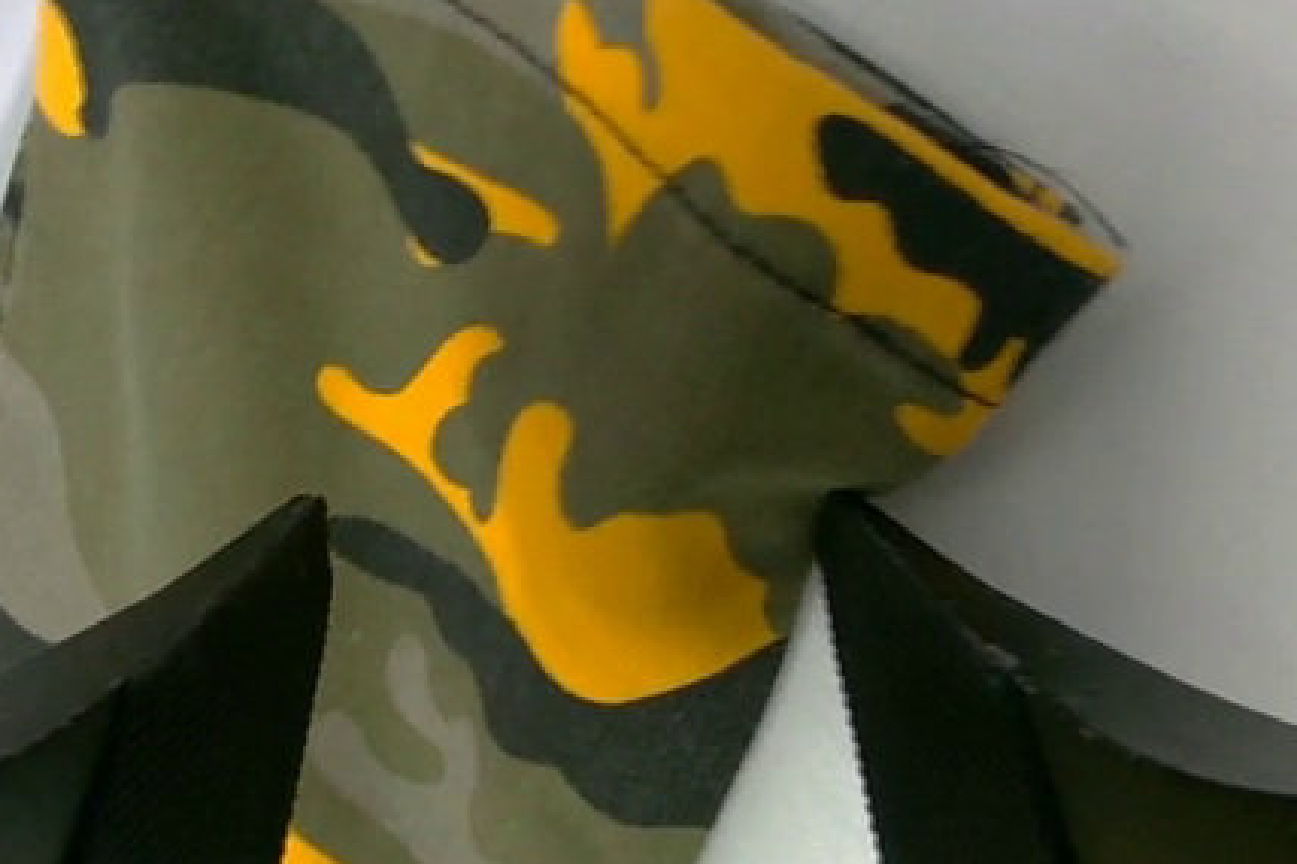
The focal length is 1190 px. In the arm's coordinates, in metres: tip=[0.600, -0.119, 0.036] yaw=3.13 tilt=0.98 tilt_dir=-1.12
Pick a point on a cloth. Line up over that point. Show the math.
Cloth: pixel (534, 419)
Going straight down, the gripper lands at: (612, 516)
Offset right in the image ≈ -0.013 m
Offset up in the image ≈ 0.012 m
Image right, in the arm's axes = (cos(yaw), sin(yaw)) = (cos(3.13), sin(3.13)) = (-1.000, 0.012)
Image up, in the arm's axes = (-sin(yaw), cos(yaw)) = (-0.012, -1.000)
Move = offset right · image right + offset up · image up = -0.013 · (-1.000, 0.012) + 0.012 · (-0.012, -1.000) = (0.013, -0.012) m
Goal = tip + move = (0.600, -0.119) + (0.013, -0.012) = (0.613, -0.131) m
Distance to move = √(0.013² + (-0.012)²) = 0.018 m
Lined up already (within 0.02 m)? 0.018 < 0.02, so yes
